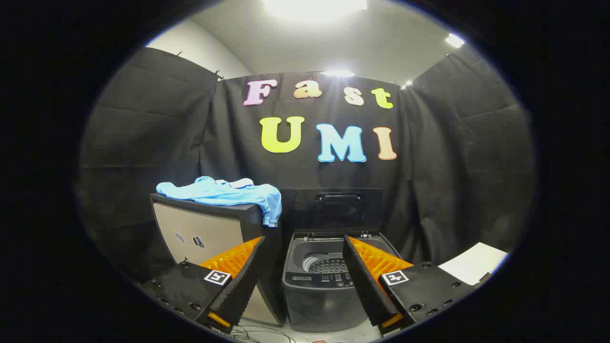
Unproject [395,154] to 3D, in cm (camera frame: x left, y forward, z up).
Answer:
(-66.5, 106.6, 21.3)

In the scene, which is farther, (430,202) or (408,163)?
(408,163)

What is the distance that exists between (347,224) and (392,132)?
94.8 centimetres

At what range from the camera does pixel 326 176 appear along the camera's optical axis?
3.336 ft

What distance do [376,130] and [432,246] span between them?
1.09 meters

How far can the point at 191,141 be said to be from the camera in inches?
33.88

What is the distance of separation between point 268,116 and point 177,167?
2.584 ft

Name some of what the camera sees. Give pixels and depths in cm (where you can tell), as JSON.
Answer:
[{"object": "perforated drum", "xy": [329, 265]}, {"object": "small grey top-loading washing machine", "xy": [321, 290], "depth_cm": 36.0}, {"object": "dark cabinet", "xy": [209, 228], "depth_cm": 31.3}, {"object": "light blue garment", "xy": [224, 194], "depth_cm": 35.3}, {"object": "white sheet", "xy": [474, 263]}]

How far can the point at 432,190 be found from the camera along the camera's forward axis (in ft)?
2.78

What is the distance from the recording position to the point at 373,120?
3.551ft

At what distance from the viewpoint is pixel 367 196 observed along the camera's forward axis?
1.910 feet

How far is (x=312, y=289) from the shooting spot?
14.21 inches

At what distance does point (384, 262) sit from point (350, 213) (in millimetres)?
520

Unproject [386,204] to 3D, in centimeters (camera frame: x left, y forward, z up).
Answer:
(-58.1, 105.6, -22.8)

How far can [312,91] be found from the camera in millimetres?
1106

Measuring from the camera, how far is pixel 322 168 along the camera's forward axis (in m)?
1.02

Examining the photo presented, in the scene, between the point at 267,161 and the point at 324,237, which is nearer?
the point at 324,237

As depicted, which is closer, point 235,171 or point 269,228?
point 269,228
